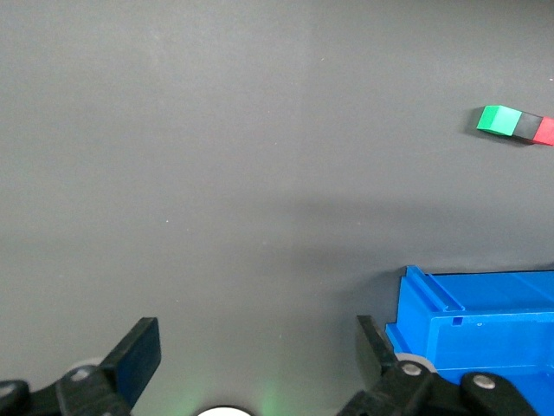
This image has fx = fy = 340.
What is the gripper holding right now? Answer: Nothing that can be seen.
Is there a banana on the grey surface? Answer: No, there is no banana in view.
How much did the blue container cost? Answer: Can't tell from the photo.
what is distance between the green cube at pixel column 498, row 119 and the bin at pixel column 477, row 321
Report lengths in centimeters. A rough figure will do. Answer: 29 centimetres
